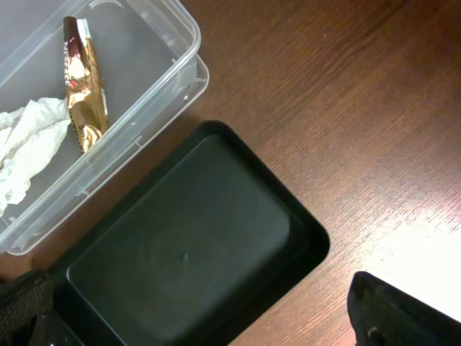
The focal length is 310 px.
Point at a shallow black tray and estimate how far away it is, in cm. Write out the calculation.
Pixel: (210, 240)
Edge pixels: (124, 199), (243, 328)
Size in the image = √((243 - 124)² + (328 - 199)²) = 176 px
Physical size ≈ 20.2 cm
Depth = focal length × physical size / size in the image = 310 × 20.2 / 176 = 35.6 cm
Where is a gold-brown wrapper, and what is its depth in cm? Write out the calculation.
Pixel: (82, 71)
Edge pixels: (67, 86), (101, 80)
Size in the image = √((101 - 67)² + (86 - 80)²) = 35 px
Physical size ≈ 3.8 cm
Depth = focal length × physical size / size in the image = 310 × 3.8 / 35 = 33.7 cm
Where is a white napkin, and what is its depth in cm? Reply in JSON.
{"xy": [1, 160], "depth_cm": 33.6}
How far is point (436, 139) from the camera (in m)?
0.343
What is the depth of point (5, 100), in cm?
39.0
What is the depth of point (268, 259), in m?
0.355
